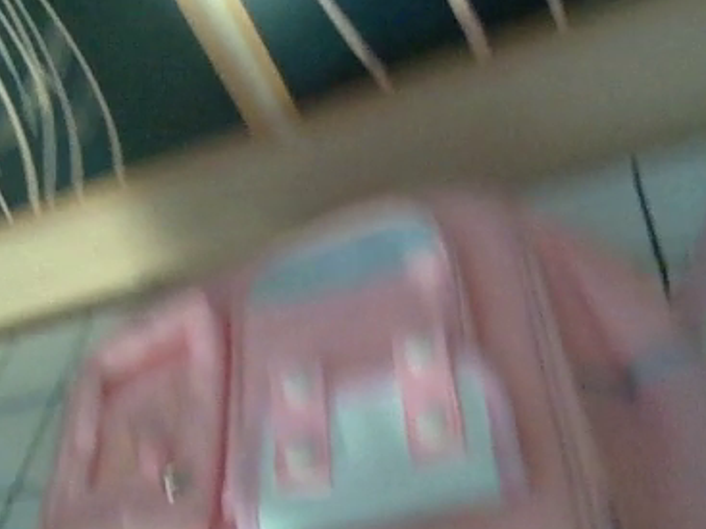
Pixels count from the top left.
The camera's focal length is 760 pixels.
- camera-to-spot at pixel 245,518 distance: 31 centimetres.
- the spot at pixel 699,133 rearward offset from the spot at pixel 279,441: 24 centimetres.
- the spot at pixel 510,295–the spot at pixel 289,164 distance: 32 centimetres.
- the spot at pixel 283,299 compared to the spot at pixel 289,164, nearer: The spot at pixel 283,299.
